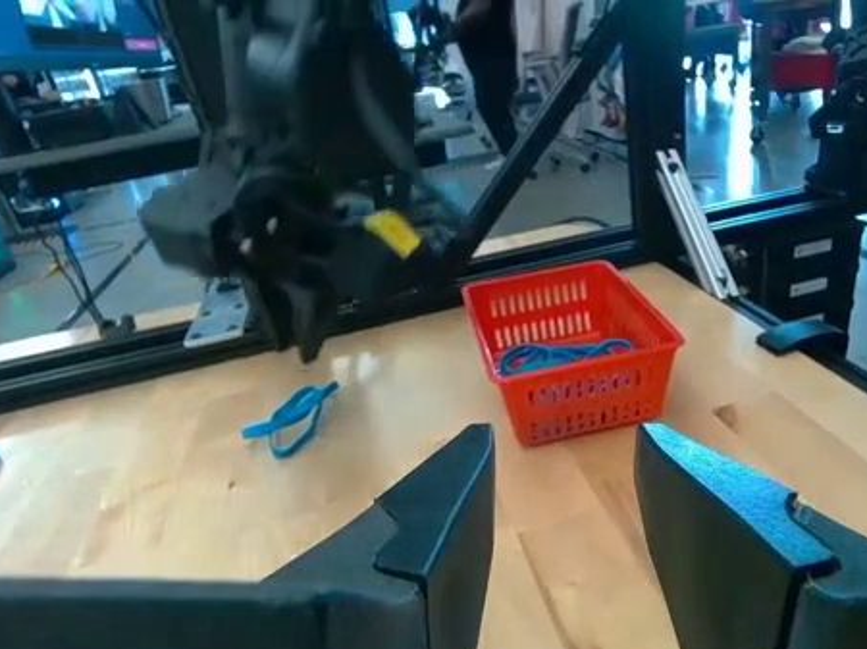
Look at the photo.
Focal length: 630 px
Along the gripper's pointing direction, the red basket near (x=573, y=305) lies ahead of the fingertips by 36.9cm.
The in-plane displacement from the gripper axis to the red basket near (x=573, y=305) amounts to 3.5cm right and 7.4cm down.
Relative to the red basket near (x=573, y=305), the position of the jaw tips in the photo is lower.
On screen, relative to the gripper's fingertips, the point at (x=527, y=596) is lower.
